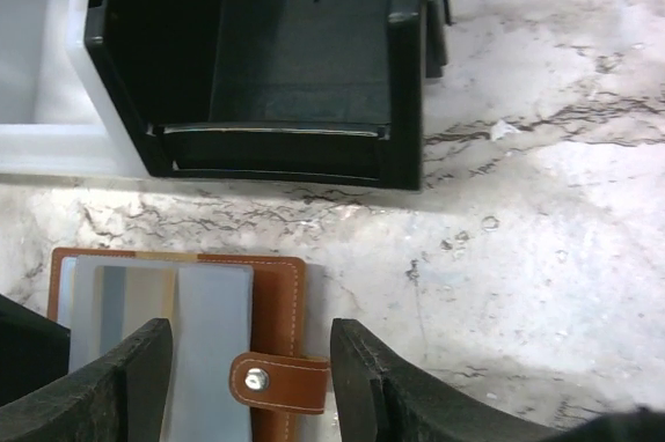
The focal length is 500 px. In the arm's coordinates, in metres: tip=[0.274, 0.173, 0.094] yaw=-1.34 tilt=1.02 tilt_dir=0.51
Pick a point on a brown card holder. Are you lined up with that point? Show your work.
Brown card holder: at (293, 396)
Spot straight below the gripper: (332, 321)
Error right in the picture ≈ -0.006 m
Error up in the picture ≈ -0.027 m
Picture right, in the arm's axes = (cos(yaw), sin(yaw)) = (cos(-1.34), sin(-1.34)) = (0.229, -0.973)
Picture up, in the arm's axes = (-sin(yaw), cos(yaw)) = (0.973, 0.229)
Move = error right × picture right + error up × picture up = -0.006 × (0.229, -0.973) + (-0.027) × (0.973, 0.229) = (-0.028, 0.000) m
Goal = tip + move = (0.274, 0.173) + (-0.028, 0.000) = (0.246, 0.173) m
Length of the move = √((-0.028)² + 0.000²) = 0.028 m
Lined up (within 0.02 m)? 0.028 ≥ 0.02, so no
